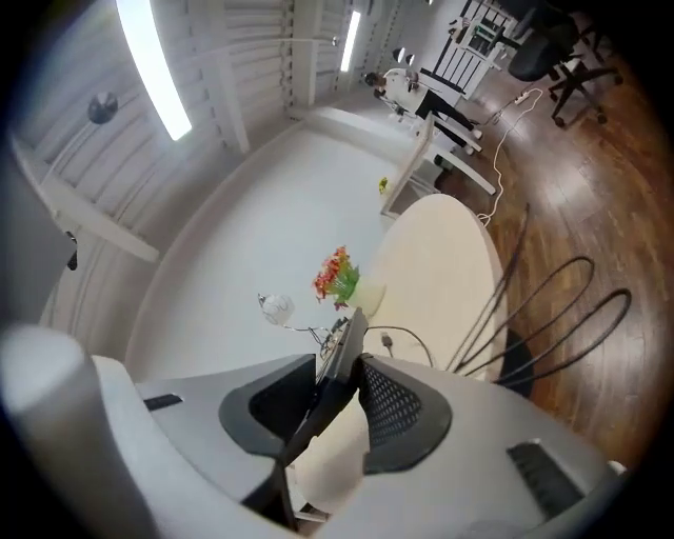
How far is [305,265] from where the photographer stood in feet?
4.990

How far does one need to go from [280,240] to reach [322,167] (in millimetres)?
1209

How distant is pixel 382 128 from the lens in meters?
2.114

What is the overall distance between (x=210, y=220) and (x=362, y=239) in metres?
1.713

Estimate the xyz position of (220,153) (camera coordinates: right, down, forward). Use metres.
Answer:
(-1.560, -1.557, 1.557)

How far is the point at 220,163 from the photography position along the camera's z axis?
59.82 inches

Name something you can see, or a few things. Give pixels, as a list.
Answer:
- keyboard [339,362]

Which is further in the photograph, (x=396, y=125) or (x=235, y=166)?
(x=396, y=125)

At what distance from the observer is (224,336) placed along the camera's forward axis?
1.196 metres

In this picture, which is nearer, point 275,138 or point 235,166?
point 235,166

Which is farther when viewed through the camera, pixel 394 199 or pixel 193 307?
pixel 394 199

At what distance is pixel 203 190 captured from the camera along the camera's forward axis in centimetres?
139.1

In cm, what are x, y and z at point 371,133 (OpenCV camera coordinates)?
(53.0, -216.2, 204.0)

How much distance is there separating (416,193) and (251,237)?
2.305 metres

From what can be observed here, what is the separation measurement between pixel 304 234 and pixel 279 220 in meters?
0.316

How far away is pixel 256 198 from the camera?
63.48 inches

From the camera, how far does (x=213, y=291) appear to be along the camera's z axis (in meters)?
1.270

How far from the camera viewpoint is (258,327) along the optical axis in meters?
1.283
